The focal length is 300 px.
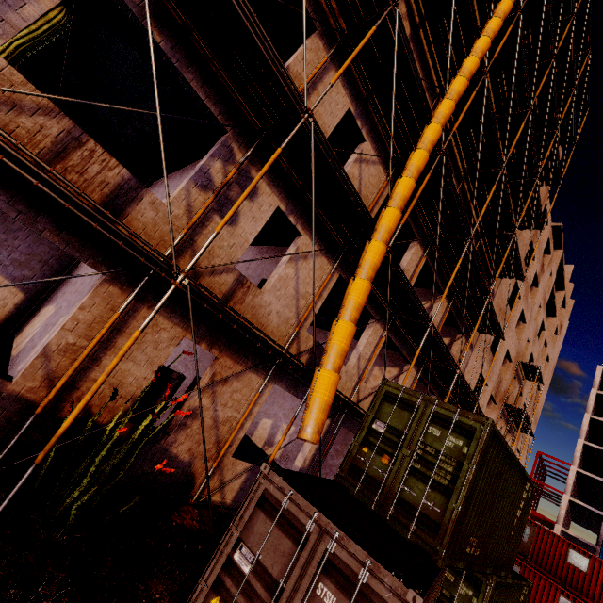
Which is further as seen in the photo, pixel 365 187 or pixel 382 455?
pixel 365 187

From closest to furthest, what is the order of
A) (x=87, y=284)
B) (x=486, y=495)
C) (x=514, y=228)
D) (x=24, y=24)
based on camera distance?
1. (x=24, y=24)
2. (x=486, y=495)
3. (x=87, y=284)
4. (x=514, y=228)

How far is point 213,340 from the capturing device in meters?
7.21

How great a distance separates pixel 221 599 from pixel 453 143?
16.4 metres

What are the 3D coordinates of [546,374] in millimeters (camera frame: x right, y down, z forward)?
(30909, 9196, 37969)

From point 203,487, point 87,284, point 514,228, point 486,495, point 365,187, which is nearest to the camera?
point 486,495

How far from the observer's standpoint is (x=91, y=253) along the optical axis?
17.7 ft

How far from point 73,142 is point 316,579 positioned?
729 cm

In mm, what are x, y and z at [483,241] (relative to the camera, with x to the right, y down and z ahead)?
(10157, -3333, 16797)

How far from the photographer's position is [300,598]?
11.8ft

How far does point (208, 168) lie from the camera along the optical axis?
256 inches

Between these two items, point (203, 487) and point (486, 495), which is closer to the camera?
point (486, 495)

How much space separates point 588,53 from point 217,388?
99.9 feet

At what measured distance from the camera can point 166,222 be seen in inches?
241

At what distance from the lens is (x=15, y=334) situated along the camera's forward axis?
35.2 feet

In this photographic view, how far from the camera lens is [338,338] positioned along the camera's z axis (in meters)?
5.52

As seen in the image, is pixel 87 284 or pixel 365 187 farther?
pixel 365 187

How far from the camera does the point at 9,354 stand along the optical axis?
8828 mm

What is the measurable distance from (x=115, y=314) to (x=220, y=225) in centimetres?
262

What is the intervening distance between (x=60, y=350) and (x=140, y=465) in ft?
10.0

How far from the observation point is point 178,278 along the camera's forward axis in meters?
4.75

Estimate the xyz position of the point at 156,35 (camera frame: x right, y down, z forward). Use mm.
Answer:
(-2653, -4883, 5531)

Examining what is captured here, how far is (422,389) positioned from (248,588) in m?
15.7
